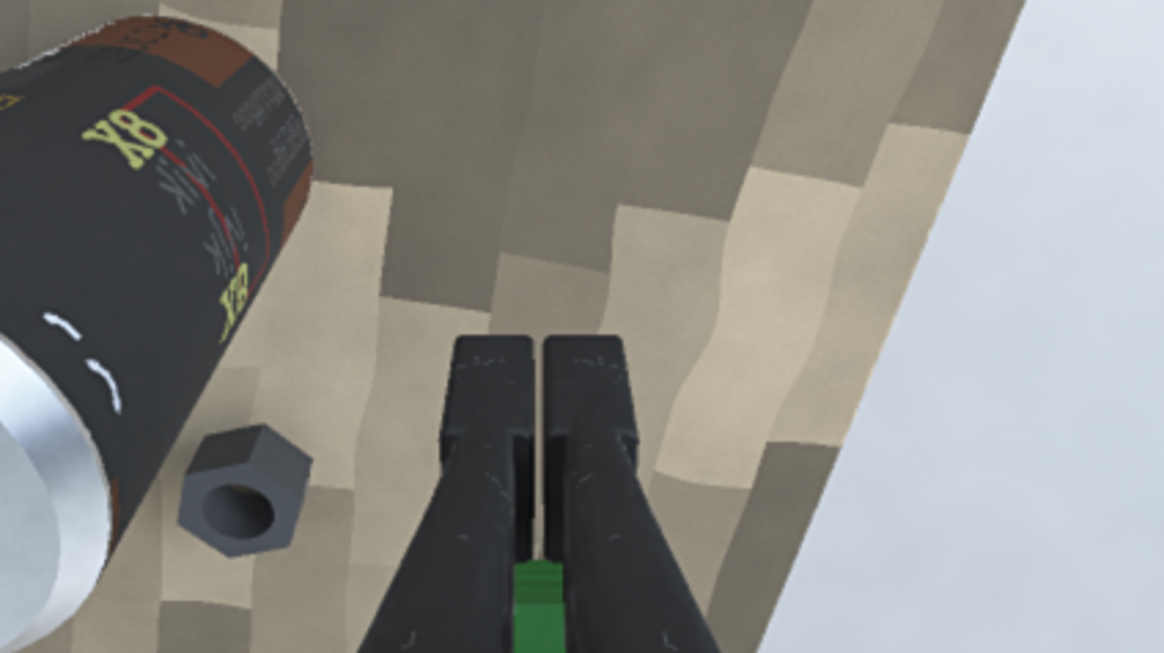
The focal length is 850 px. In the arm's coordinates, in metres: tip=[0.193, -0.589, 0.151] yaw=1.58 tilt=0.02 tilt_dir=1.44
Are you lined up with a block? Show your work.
Block: pixel (539, 610)
Where the gripper would land: (531, 141)
Error right in the image ≈ 0.002 m
Error up in the image ≈ -0.142 m
Image right, in the arm's axes = (cos(yaw), sin(yaw)) = (cos(1.58), sin(1.58)) = (-0.009, 1.000)
Image up, in the arm's axes = (-sin(yaw), cos(yaw)) = (-1.000, -0.009)
Move = error right × image right + error up × image up = 0.002 × (-0.009, 1.000) + (-0.142) × (-1.000, -0.009) = (0.142, 0.003) m
New position = tip + move = (0.193, -0.589) + (0.142, 0.003) = (0.335, -0.586) m
Length of the move = √(0.142² + 0.003²) = 0.142 m
Lined up (within 0.02 m)? 0.142 ≥ 0.02, so no
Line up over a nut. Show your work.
Nut: pixel (234, 508)
Where the gripper would land: (531, 141)
Error right in the image ≈ -0.088 m
Error up in the image ≈ -0.112 m
Image right, in the arm's axes = (cos(yaw), sin(yaw)) = (cos(1.58), sin(1.58)) = (-0.009, 1.000)
Image up, in the arm's axes = (-sin(yaw), cos(yaw)) = (-1.000, -0.009)
Move = error right × image right + error up × image up = -0.088 × (-0.009, 1.000) + (-0.112) × (-1.000, -0.009) = (0.113, -0.087) m
New position = tip + move = (0.193, -0.589) + (0.113, -0.087) = (0.306, -0.676) m
Length of the move = √(0.113² + (-0.087)²) = 0.143 m
Already lined up (within 0.02 m)? 0.143 ≥ 0.02, so no
